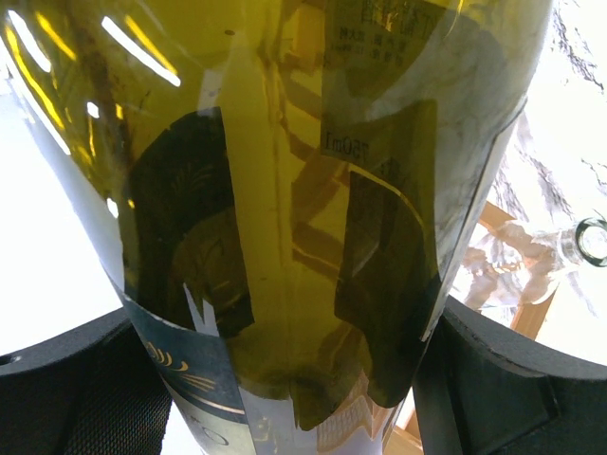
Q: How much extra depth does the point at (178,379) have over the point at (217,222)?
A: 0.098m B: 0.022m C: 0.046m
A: B: 0.022m
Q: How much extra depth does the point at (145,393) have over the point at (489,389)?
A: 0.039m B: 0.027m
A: B: 0.027m
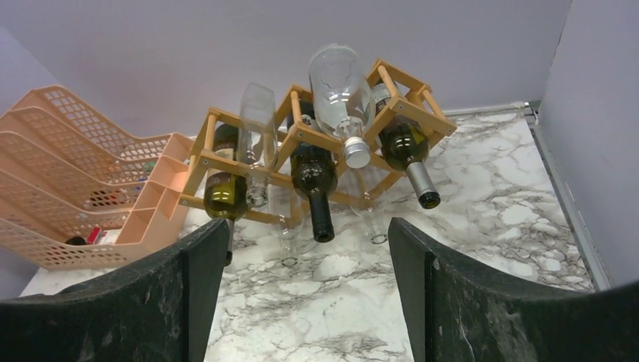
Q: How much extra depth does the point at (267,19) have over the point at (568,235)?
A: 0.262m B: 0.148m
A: B: 0.148m
